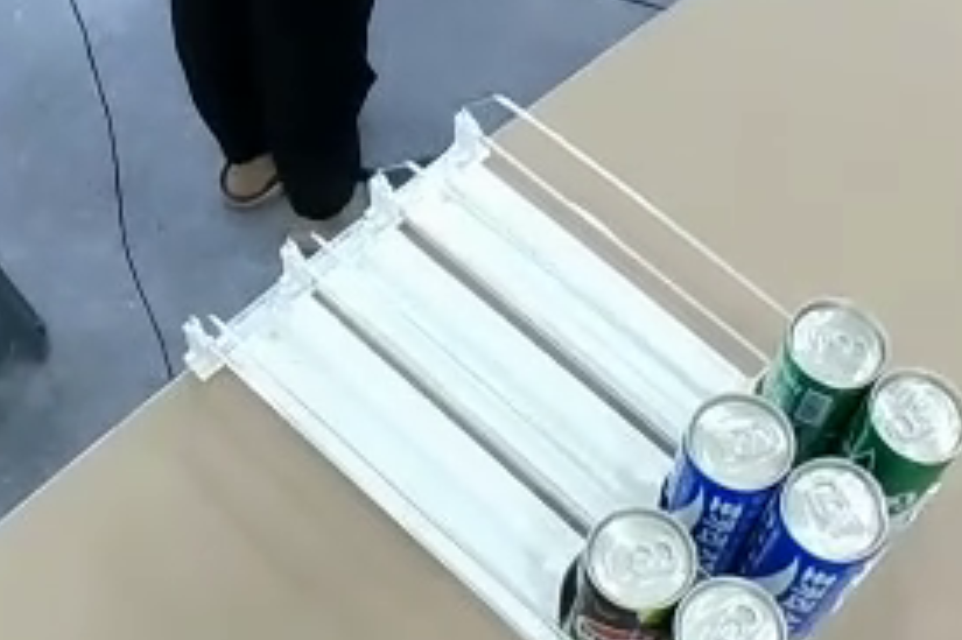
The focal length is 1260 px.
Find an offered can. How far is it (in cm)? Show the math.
Position in the image: (736, 456)
Edges: (679, 454), (766, 507)
Size in pixels = √((766 − 679)² + (507 − 454)²) = 102 px
Physical size ≈ 4.7 cm
Distance = focal length × physical size ÷ size in pixels = 1260 × 4.7 ÷ 102 = 58.1 cm
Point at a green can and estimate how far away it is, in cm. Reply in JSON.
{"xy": [914, 421], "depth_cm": 57.9}
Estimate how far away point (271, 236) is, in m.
1.897
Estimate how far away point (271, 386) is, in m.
0.739
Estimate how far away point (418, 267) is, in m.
0.773
